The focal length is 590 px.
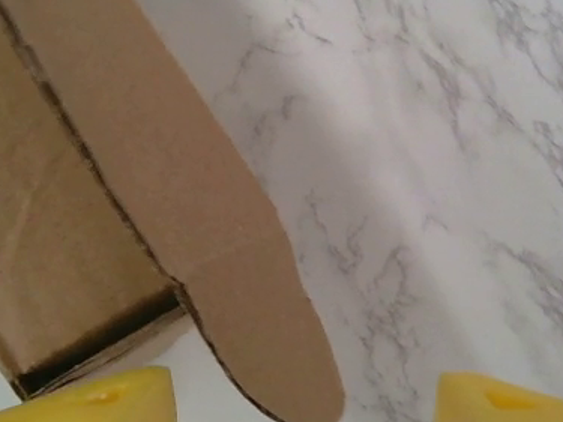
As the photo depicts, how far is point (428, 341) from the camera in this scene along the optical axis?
306mm

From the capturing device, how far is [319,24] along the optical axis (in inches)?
13.62

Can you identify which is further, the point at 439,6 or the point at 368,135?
the point at 439,6

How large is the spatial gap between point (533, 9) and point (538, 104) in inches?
2.97

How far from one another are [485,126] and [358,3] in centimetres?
11.0

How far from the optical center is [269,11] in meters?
0.340

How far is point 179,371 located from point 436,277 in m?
0.141

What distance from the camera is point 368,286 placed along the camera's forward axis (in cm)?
30.7

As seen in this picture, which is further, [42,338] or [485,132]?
[485,132]

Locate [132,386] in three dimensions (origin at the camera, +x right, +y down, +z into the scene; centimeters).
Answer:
(-2.0, 2.4, 8.4)

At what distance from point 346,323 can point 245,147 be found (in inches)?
4.09

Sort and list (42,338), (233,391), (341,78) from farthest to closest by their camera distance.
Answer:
1. (341,78)
2. (233,391)
3. (42,338)

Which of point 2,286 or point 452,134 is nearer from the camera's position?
point 2,286

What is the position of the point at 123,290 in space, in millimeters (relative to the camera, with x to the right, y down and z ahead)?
(-32, 16, 124)

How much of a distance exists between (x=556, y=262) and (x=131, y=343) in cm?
28.8

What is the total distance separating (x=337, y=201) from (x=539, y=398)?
238 mm

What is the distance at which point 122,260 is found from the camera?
125 mm

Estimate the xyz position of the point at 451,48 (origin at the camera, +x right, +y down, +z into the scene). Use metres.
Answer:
(0.108, -0.103, 0.366)

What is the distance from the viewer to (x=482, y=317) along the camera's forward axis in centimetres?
31.8

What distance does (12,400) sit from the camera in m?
0.255

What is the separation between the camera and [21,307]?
0.118 meters

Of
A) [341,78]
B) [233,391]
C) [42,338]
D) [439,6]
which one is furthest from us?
[439,6]

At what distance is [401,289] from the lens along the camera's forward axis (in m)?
0.311
